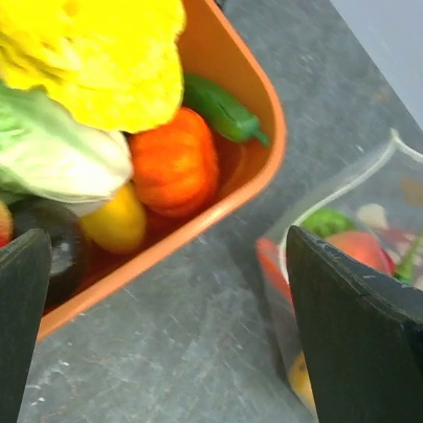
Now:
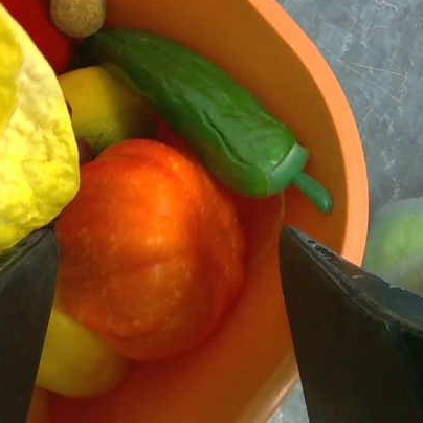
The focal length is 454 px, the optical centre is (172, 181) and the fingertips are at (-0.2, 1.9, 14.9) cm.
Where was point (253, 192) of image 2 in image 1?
[232, 135]
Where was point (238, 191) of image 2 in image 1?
[224, 136]
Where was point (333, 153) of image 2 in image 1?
[272, 124]
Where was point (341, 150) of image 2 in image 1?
[275, 120]
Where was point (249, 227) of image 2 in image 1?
[225, 164]
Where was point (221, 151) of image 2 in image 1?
[220, 114]
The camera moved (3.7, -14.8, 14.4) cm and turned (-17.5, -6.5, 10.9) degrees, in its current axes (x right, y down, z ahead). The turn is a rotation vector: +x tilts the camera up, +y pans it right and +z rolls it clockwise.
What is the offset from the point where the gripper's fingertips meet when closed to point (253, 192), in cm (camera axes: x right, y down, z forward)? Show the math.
Match in image 1: (232, 135)
Lens distortion: small
With the camera's turn undone = (232, 135) rotated by (17.5, 6.5, -10.9) degrees = (268, -34)
Parallax in y = -34 - 192 = -226 px
Pixels from centre = -34 - 181 = -215 px
Depth = (focal length × move down - pixels from centre × move ahead) / parallax = (454 × (-14.8) - (-215) × 14.4) / (-226) = (-6719.2 - (-3096)) / (-226) = -3623.2 / (-226) = 16.0 cm
Right of the camera = (x - centre x) × depth / focal length = (253 - 172) × 16.0 / 454 = 2.9 cm
Down from the camera = (y - centre y) × depth / focal length = (192 - 181) × 16.0 / 454 = 0.4 cm
Offset = (right, down, depth) - fingertips = (2.9, 0.4, 16.0) - (-0.2, 1.9, 14.9) = (3.1, -1.5, 1.1) cm
Between the fingers? no
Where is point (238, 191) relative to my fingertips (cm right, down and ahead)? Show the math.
Match in image 1: (224, 136)
Lens distortion: small
With the camera's turn undone = (224, 136) rotated by (17.5, 6.5, -10.9) degrees = (259, -31)
Parallax in y = -31 - 191 = -222 px
Pixels from centre = -31 - 181 = -212 px
Depth = (focal length × move down - pixels from centre × move ahead) / parallax = (454 × (-14.8) - (-212) × 14.4) / (-222) = (-6719.2 - (-3052.8)) / (-222) = -3666.4 / (-222) = 16.5 cm
Right of the camera = (x - centre x) × depth / focal length = (238 - 172) × 16.5 / 454 = 2.4 cm
Down from the camera = (y - centre y) × depth / focal length = (191 - 181) × 16.5 / 454 = 0.4 cm
Offset = (right, down, depth) - fingertips = (2.4, 0.4, 16.5) - (-0.2, 1.9, 14.9) = (2.6, -1.5, 1.6) cm
Between the fingers? no
